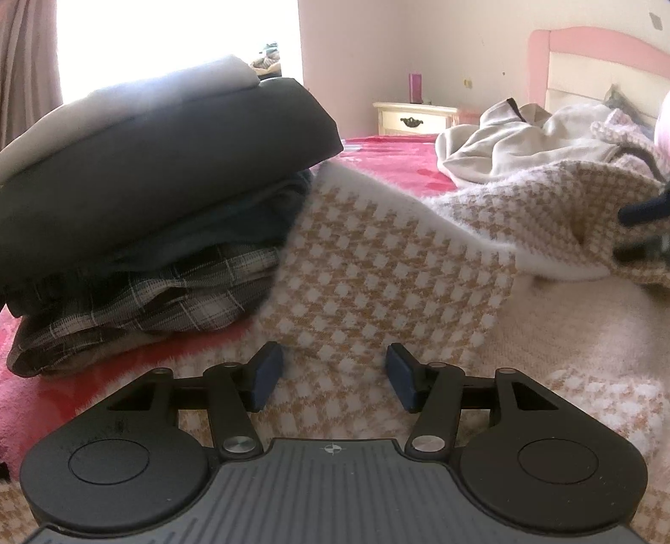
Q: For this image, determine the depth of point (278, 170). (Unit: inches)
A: 6.8 inches
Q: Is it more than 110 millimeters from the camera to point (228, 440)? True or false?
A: False
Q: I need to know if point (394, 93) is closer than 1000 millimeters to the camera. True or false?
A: False
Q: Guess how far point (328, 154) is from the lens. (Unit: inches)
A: 7.4 inches
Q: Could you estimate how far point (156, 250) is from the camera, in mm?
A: 159 millimeters
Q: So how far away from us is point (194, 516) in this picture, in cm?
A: 3.9 centimeters
